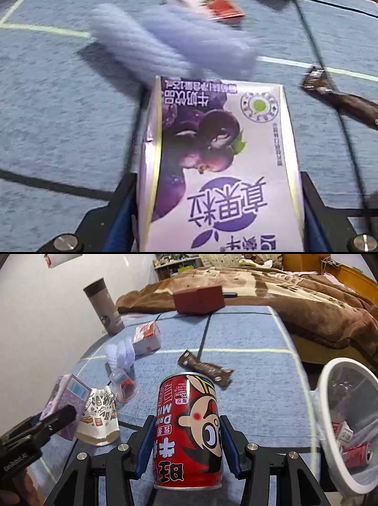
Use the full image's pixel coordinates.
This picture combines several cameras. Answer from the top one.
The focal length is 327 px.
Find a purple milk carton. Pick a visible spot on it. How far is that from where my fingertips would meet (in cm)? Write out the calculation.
Where the fingertips would meet: at (213, 181), depth ≈ 13.1 cm
Purple milk carton: at (219, 176), depth ≈ 9.7 cm
Ahead = object depth - fingertip depth = 9.7 - 13.1 = -3.4 cm
Right of the fingertips ≈ 0.2 cm
Down from the fingertips ≈ -1.1 cm
Distance = √(ahead² + right² + down²) = √((-3.4)² + 0.2² + (-1.1)²) = 3.6 cm
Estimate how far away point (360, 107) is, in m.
0.263
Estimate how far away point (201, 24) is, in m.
0.234
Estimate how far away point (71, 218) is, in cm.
16.1
